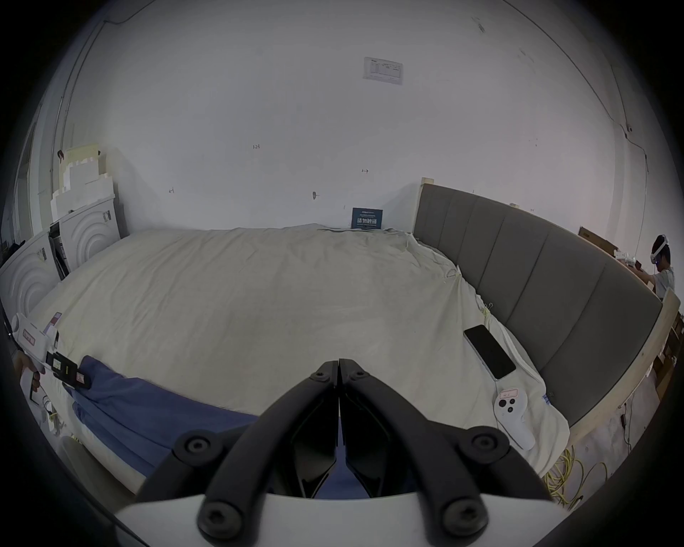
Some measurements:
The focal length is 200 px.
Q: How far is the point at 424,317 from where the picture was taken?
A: 0.456 meters
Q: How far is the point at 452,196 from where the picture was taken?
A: 0.695 meters
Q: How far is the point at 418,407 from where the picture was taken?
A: 0.274 meters
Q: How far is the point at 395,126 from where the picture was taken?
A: 0.902 meters
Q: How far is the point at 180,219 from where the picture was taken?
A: 1.045 meters
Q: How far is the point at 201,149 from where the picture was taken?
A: 0.857 meters
